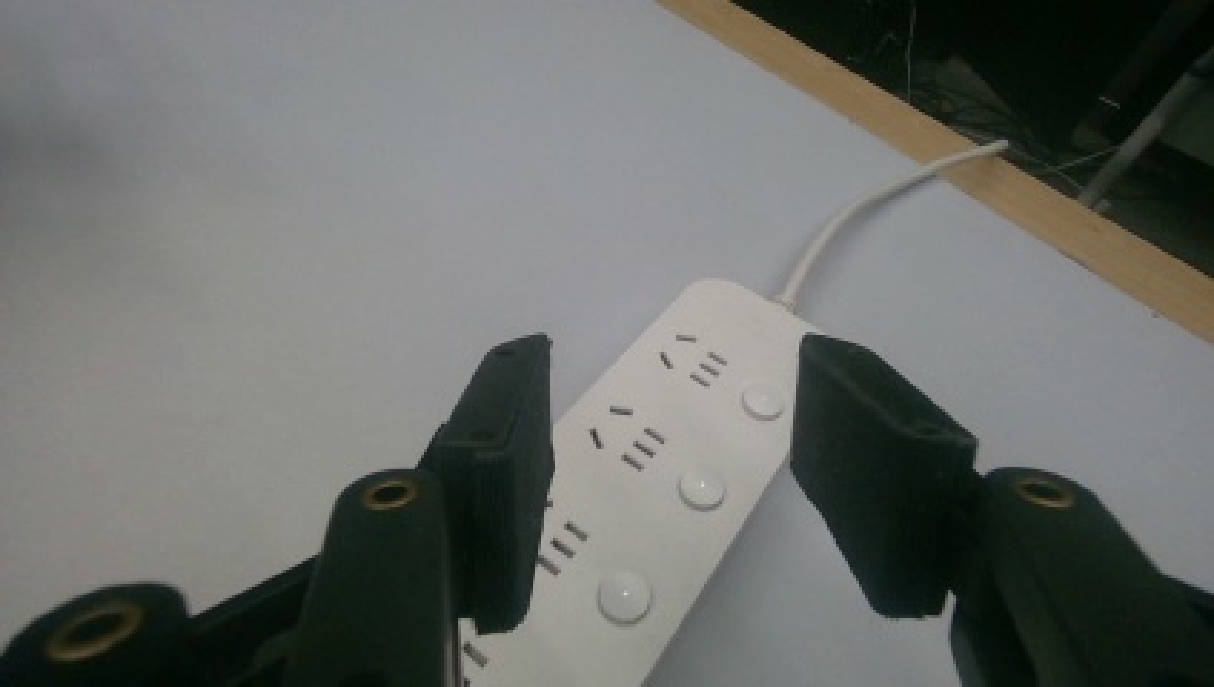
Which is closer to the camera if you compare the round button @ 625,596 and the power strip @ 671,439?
The round button
